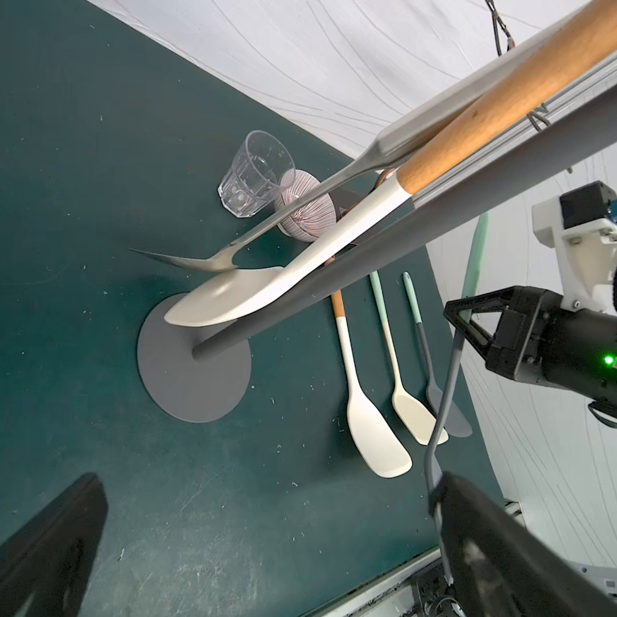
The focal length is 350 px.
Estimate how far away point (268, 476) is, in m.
0.395
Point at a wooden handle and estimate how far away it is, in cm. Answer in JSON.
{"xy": [609, 22], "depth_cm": 11.4}
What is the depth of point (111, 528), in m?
0.291
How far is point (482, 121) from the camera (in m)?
0.145
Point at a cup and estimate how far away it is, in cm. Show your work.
Position in the image: (258, 177)
Endpoints: (233, 214), (280, 142)
Size in the image = sqrt((280 - 233)^2 + (214 - 142)^2) = 86 px
Real size ≈ 11.4 cm
Depth = focal length * real size / size in the image = 350 * 11.4 / 86 = 46.4 cm
